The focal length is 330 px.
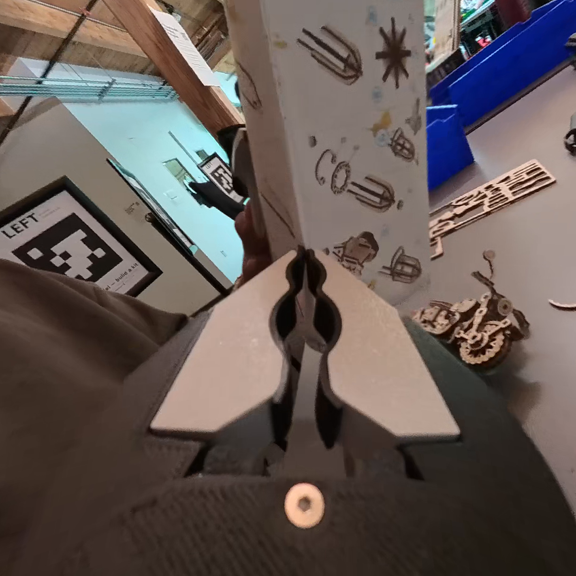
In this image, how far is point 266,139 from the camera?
0.465 ft

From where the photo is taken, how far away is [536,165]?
40.9 cm

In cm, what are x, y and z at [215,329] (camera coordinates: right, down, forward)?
(-1.9, 1.1, 9.1)

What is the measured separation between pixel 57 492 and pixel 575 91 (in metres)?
0.767

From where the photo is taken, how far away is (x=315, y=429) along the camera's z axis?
33.0cm

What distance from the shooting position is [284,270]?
11.6cm

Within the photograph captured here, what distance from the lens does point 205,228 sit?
4.814 meters

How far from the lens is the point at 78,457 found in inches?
2.53

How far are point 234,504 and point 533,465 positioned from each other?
53 mm

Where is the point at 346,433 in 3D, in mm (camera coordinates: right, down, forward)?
(13, 32, 72)

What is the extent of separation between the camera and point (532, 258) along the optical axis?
29.9 cm

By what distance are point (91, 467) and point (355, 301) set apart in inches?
2.86

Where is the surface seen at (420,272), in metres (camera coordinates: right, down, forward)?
(0.078, -0.009, 0.185)

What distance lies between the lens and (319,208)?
14.9cm

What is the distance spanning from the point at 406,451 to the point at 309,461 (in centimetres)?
27.4

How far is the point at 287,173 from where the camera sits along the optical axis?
14.1 centimetres
